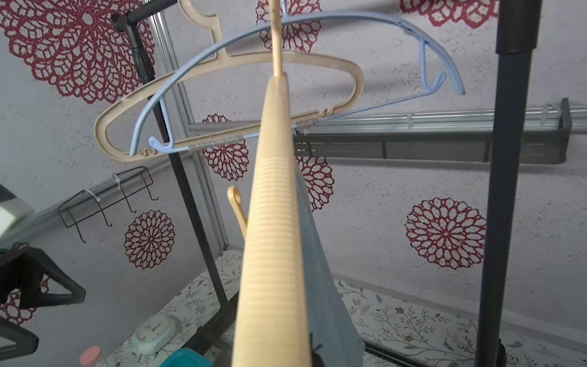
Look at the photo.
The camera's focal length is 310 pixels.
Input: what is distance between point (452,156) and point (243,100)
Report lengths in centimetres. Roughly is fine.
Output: 55cm
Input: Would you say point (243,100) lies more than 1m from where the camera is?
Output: Nope
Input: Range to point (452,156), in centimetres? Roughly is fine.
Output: 51cm
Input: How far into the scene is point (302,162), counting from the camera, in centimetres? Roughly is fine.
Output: 84cm
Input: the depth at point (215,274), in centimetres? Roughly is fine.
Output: 77cm
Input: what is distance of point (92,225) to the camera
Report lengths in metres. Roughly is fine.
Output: 0.79m
